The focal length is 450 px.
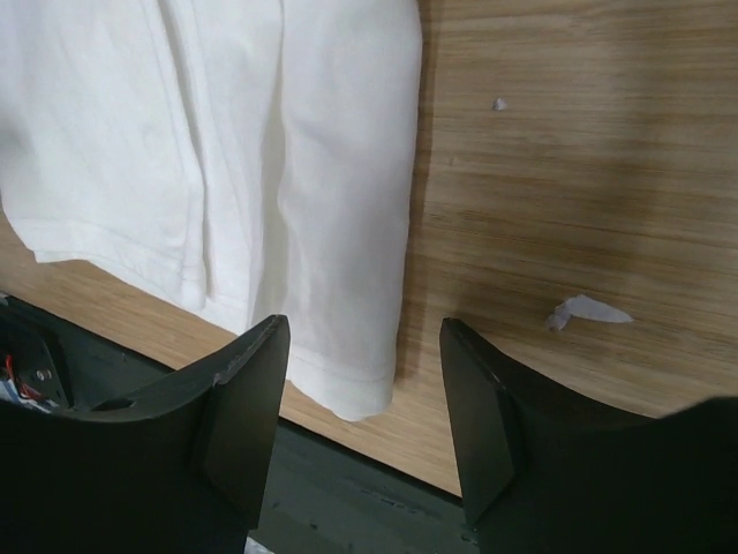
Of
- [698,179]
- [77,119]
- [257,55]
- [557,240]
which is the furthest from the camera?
[77,119]

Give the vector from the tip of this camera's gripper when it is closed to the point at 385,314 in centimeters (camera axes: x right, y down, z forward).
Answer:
(0.8, -0.5, 0.2)

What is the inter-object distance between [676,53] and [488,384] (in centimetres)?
8.1

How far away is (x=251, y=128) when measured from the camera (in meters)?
0.16

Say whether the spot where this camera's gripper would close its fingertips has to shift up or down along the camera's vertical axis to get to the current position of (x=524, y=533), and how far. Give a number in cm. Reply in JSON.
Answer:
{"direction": "down", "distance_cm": 2.6}

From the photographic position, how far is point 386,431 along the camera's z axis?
18.6 cm

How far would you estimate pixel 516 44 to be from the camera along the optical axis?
0.362ft

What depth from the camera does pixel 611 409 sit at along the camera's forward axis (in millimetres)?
76

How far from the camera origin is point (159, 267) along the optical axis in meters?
0.22

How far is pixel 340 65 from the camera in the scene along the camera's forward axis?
0.417 feet

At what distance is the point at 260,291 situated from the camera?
179 millimetres

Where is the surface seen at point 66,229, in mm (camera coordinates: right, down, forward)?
(-174, -27, 255)

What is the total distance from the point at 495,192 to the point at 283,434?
161 millimetres

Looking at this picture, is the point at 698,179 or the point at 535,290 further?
the point at 535,290

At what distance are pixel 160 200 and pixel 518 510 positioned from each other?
0.635 ft

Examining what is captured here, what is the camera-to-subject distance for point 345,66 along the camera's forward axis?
0.13m

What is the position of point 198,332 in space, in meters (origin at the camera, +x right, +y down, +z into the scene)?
(-0.089, 0.029, 0.233)

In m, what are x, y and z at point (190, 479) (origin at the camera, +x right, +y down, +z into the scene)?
(-0.029, 0.033, 0.072)

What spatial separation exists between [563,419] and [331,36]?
11.3cm

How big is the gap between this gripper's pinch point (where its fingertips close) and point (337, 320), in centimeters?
1.3

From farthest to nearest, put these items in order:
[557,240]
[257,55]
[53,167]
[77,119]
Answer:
[53,167] → [77,119] → [257,55] → [557,240]

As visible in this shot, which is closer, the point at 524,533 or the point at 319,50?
the point at 524,533

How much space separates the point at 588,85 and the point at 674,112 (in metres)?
0.02

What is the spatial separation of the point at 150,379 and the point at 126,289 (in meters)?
0.06

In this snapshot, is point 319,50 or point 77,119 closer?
point 319,50

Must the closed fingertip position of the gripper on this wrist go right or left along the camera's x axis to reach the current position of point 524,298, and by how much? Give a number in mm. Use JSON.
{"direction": "right", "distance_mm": 48}

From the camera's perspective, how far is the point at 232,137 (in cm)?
16.8
